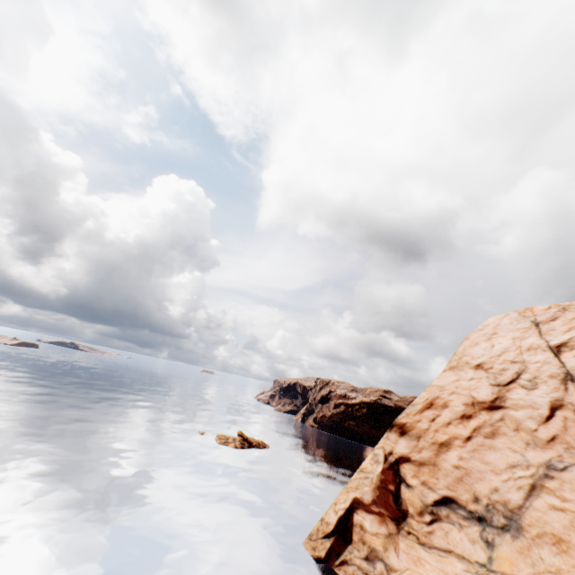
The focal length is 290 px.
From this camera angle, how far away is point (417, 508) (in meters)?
27.7

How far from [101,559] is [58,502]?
330 inches

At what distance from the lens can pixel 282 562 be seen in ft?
72.0

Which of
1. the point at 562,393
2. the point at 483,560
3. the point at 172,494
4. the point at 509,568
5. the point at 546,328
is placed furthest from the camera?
the point at 546,328

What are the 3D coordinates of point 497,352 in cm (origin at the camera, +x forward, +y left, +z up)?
(3322, -2424, -753)

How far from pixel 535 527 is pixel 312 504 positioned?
21.3 metres

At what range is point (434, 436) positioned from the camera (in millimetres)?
31094

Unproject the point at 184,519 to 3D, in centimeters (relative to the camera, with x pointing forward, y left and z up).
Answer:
(2484, 889, -2007)

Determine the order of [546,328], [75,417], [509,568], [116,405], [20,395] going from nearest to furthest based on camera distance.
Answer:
[509,568], [546,328], [75,417], [20,395], [116,405]

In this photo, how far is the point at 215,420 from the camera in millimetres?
69562

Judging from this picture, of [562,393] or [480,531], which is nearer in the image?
[480,531]

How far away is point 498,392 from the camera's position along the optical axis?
30281 millimetres

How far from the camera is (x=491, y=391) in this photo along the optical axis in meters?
30.8

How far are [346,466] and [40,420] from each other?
5027 cm

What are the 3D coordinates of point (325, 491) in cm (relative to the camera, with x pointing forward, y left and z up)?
(3841, -510, -2730)

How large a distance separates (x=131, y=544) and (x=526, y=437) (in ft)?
109

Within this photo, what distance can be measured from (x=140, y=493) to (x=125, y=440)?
16726mm

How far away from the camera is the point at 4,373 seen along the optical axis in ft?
234

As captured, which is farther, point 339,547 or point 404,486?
point 404,486

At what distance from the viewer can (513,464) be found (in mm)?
24797

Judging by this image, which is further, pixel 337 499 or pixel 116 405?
pixel 116 405

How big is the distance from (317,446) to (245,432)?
644 inches

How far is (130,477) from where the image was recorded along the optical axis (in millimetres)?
30531
